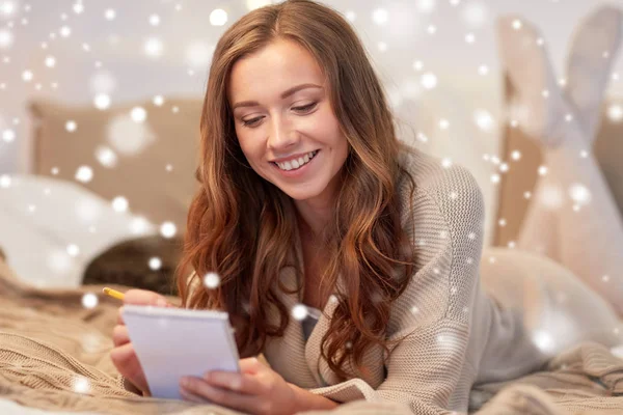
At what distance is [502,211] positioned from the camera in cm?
214

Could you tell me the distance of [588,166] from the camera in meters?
1.80

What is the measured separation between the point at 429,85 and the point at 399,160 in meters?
1.02

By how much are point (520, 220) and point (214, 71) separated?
125 cm

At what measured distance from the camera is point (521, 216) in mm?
2113

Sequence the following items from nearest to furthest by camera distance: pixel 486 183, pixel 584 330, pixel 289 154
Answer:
pixel 289 154, pixel 584 330, pixel 486 183

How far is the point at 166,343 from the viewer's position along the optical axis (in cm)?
83

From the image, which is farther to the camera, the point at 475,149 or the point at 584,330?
the point at 475,149

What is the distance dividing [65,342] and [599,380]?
38.5 inches

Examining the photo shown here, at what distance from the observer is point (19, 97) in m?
2.37

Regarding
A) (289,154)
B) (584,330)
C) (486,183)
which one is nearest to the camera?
(289,154)

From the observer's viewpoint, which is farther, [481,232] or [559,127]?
[559,127]

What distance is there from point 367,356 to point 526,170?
3.71ft

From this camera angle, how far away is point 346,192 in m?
1.20

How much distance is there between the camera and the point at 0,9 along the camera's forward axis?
2.30m

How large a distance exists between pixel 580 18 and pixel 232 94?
154 centimetres

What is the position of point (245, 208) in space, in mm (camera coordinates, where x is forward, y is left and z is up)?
(1302, 119, -1)

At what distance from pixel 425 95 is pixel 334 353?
123 cm

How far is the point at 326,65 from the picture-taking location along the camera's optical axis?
1107 mm

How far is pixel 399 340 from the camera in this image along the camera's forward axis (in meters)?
1.12

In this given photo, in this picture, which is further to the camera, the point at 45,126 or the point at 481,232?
the point at 45,126

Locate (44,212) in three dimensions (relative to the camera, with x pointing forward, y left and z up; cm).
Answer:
(206, 76, -1)

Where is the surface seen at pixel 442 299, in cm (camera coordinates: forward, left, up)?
(110, -20, -14)
